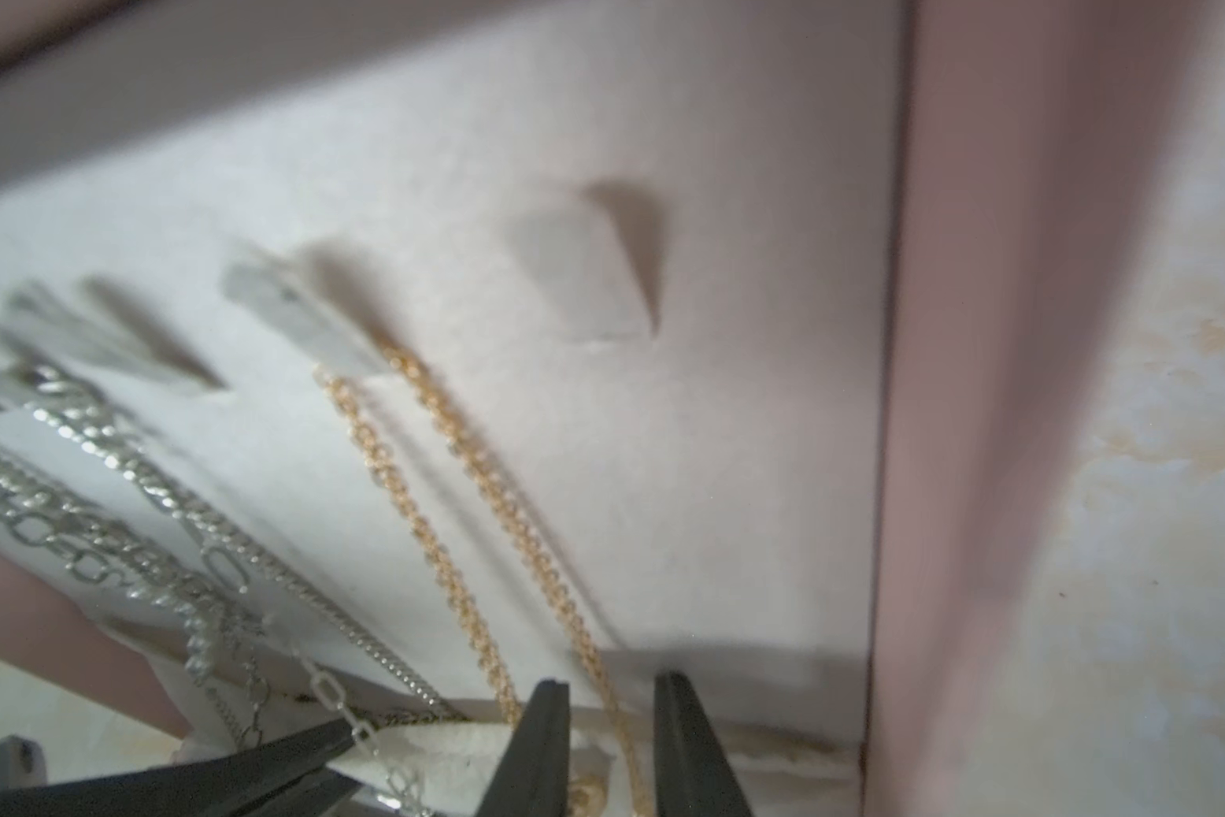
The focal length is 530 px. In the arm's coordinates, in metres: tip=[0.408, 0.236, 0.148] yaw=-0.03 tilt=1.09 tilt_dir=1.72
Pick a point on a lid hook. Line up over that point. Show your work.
Lid hook: at (307, 315)
Spot straight below the gripper: (610, 687)
Offset right in the image ≈ -0.008 m
Offset up in the image ≈ 0.024 m
Image right, in the arm's axes = (cos(yaw), sin(yaw)) = (cos(-0.03), sin(-0.03)) = (1.000, -0.030)
Image up, in the arm's axes = (-sin(yaw), cos(yaw)) = (0.030, 1.000)
Move = offset right × image right + offset up × image up = -0.008 × (1.000, -0.030) + 0.024 × (0.030, 1.000) = (-0.007, 0.024) m
Target = tip + move = (0.408, 0.236) + (-0.007, 0.024) = (0.401, 0.260) m
Distance to move = √((-0.007)² + 0.024²) = 0.025 m
Lined up before moving (within 0.02 m)? 0.025 ≥ 0.02, so no
